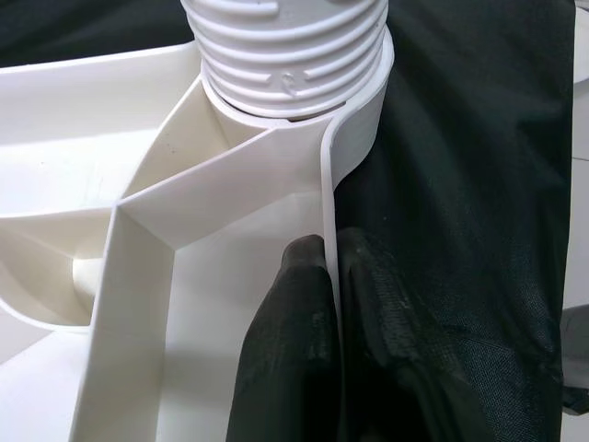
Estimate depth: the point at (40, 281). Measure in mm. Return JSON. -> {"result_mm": 142}
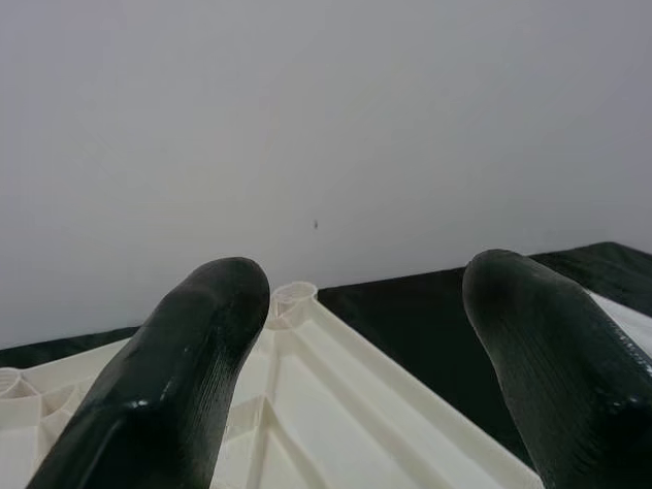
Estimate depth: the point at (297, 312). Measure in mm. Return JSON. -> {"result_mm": 478}
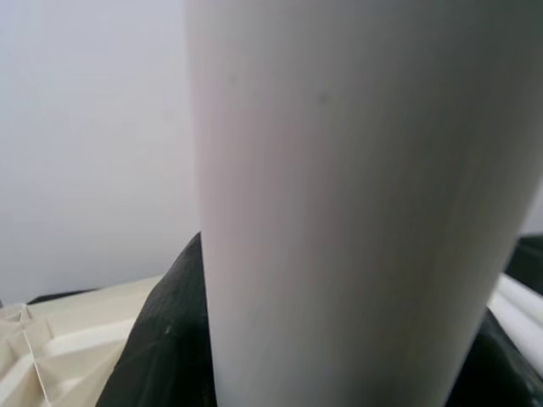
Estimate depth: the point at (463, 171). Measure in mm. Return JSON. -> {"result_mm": 48}
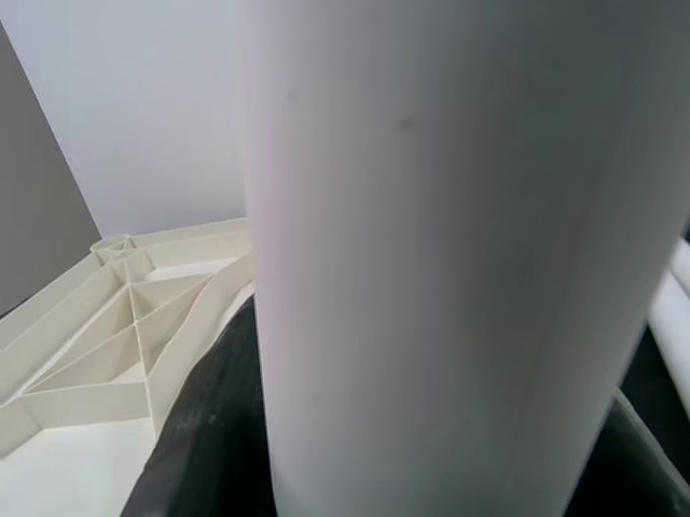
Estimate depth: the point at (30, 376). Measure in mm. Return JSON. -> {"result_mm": 314}
